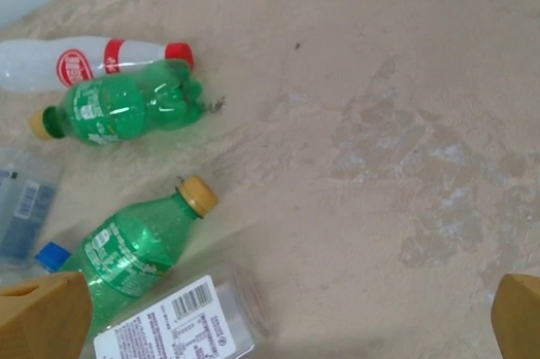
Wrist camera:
> If this image is rotated 90 degrees clockwise, would the white bottle near (74, 64) end up below or above the gripper?
above
> If the green bottle near (121, 108) were pushed directly toward the centre of the photo, which way would it move in the image, right or left?
right
